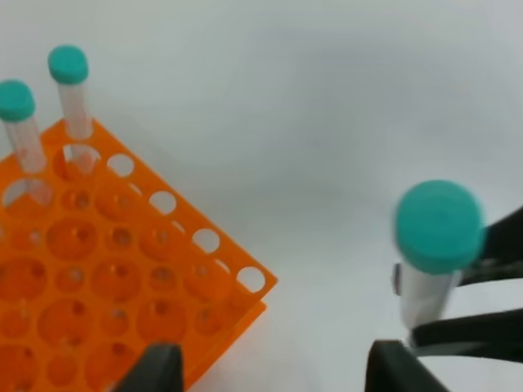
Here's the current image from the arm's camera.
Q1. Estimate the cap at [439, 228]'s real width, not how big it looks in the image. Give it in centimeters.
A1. 1.9 cm

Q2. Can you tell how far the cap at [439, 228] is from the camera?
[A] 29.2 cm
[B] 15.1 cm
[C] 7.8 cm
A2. [B] 15.1 cm

